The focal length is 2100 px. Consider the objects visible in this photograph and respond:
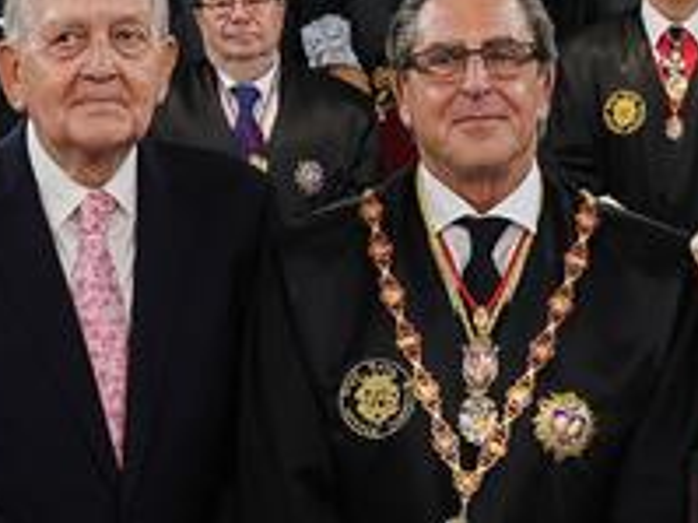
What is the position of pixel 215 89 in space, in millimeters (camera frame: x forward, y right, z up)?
(4653, -293, 379)

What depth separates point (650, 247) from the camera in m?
2.54

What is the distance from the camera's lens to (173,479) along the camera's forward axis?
2.54m

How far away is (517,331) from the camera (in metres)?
2.49

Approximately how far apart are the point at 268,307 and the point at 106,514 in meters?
0.31

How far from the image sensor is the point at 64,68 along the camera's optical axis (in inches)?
100

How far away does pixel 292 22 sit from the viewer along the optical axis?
5993 mm

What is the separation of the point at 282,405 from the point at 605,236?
442 mm

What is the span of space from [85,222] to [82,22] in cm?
25

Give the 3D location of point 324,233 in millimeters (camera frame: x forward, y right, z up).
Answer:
(2560, -29, 34)

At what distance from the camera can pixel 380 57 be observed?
5837mm

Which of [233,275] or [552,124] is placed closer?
[233,275]

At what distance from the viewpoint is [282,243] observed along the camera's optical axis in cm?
257

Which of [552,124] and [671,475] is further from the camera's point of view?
[552,124]

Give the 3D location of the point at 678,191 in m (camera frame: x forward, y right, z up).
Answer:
(4.71, 0.74, 0.16)

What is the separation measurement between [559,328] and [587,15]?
365 cm

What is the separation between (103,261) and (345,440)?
377mm

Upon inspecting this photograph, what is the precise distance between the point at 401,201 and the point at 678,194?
223cm

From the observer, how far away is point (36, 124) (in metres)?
2.60

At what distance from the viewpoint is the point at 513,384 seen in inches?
97.0
